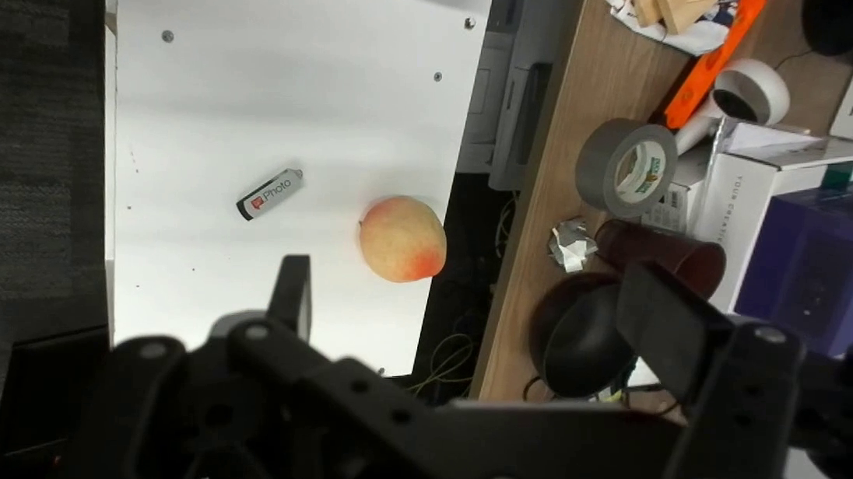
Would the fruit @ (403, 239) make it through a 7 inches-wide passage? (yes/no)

Yes.

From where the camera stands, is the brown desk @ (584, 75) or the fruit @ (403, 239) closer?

The fruit.

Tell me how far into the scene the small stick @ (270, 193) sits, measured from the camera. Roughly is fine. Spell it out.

Eighteen inches.

